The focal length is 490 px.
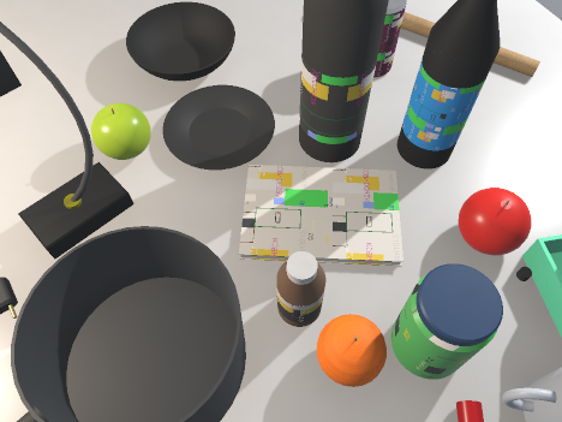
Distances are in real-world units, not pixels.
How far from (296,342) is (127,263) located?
0.204 meters

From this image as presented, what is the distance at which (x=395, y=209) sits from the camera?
62.2 cm

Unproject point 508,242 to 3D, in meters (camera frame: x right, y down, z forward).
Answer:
(0.256, 0.035, 0.550)

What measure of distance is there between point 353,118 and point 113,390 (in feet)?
1.350

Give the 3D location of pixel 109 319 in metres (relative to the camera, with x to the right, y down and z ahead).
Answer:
(-0.192, 0.122, 0.559)

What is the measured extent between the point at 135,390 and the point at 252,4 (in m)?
0.652

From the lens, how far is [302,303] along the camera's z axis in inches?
19.48

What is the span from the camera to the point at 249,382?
52.5 centimetres

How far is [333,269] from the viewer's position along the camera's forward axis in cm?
59.3

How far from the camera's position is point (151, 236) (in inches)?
19.85

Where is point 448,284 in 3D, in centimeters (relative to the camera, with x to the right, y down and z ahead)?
(15.2, 6.6, 44.4)

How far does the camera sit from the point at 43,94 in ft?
2.454

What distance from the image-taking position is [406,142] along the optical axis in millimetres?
654

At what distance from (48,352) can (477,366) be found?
44.6 cm

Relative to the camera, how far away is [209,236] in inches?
24.35

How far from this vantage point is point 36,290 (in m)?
0.462
